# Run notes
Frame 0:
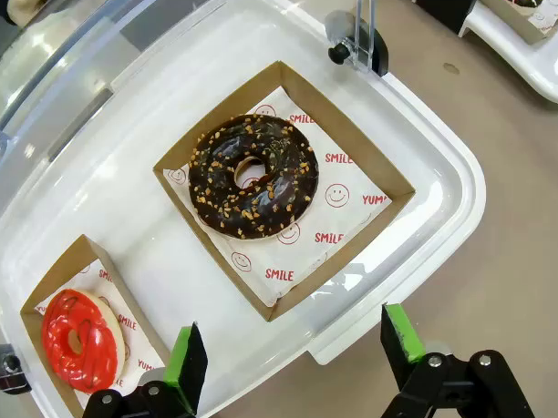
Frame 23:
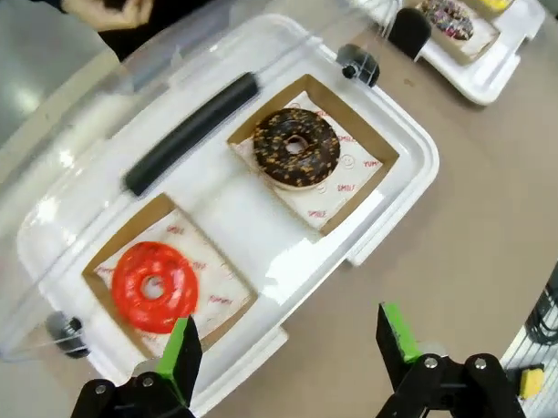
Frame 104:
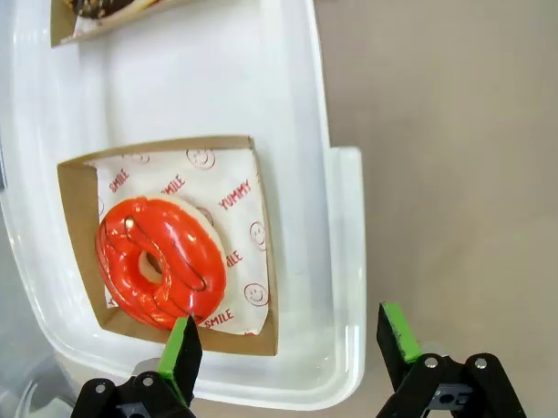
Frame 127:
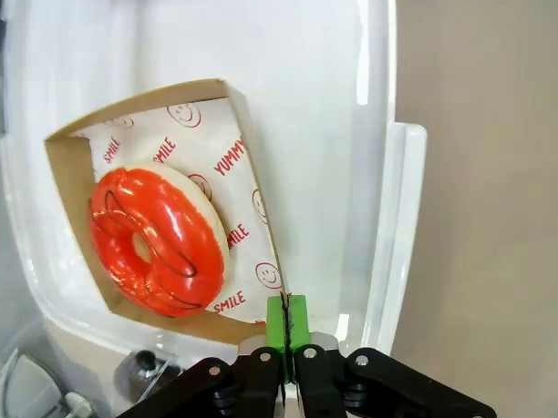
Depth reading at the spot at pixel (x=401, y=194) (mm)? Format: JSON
{"value_mm": 151}
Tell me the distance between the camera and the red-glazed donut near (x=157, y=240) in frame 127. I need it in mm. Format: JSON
{"value_mm": 151}
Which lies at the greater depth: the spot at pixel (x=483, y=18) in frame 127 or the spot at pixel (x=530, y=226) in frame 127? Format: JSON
{"value": "spot at pixel (x=530, y=226) in frame 127"}
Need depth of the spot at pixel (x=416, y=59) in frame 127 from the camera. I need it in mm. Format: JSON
{"value_mm": 153}
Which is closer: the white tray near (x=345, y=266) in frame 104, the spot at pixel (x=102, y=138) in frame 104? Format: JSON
{"value": "white tray near (x=345, y=266) in frame 104"}
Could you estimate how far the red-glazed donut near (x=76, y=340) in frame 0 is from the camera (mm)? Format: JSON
{"value_mm": 232}
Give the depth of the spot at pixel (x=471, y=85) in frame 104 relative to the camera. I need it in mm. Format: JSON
{"value_mm": 159}
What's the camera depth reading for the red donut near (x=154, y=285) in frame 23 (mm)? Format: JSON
{"value_mm": 317}
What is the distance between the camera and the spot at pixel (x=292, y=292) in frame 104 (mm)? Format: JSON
{"value_mm": 204}
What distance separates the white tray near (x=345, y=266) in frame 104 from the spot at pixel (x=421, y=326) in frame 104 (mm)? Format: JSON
{"value_mm": 83}
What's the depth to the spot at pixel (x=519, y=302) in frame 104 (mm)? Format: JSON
{"value_mm": 182}
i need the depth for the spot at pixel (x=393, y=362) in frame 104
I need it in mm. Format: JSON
{"value_mm": 108}
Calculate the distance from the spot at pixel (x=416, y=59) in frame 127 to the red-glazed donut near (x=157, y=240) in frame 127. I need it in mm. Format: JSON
{"value_mm": 162}
